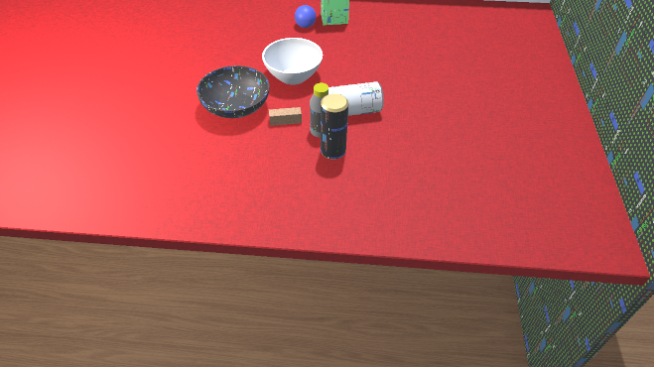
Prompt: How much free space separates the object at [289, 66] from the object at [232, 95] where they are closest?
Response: 20 millimeters

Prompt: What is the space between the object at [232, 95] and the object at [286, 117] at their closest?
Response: 17 millimeters

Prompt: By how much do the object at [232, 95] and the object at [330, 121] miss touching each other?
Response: 156 millimeters

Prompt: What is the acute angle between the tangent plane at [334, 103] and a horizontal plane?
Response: 1 degree

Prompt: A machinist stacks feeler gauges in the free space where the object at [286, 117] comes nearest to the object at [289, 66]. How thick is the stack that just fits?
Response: 82 millimeters

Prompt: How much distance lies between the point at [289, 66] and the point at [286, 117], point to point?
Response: 203 millimeters

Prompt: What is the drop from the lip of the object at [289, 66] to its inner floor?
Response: 58 millimeters

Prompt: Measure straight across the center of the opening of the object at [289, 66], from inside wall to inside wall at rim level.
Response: 132 millimeters

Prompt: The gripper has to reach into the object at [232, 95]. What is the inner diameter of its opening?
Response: 152 millimeters

